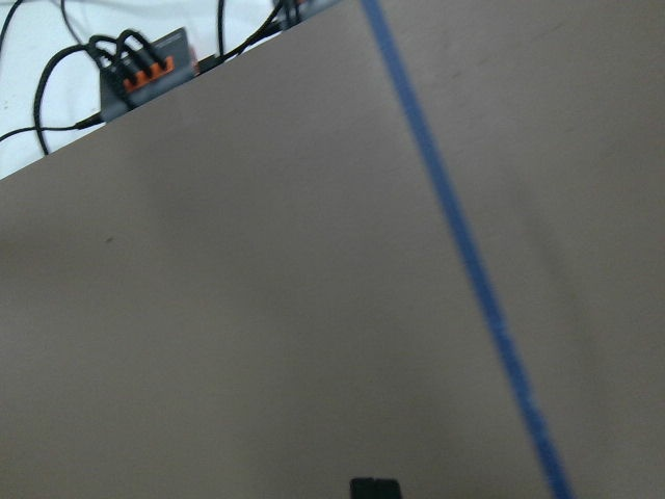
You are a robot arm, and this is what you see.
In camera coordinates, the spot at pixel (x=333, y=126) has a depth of 11.6 in.
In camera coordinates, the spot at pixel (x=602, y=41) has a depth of 10.5 in.
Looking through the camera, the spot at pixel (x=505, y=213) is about 10.6 in away.
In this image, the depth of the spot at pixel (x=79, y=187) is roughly 12.9 in.
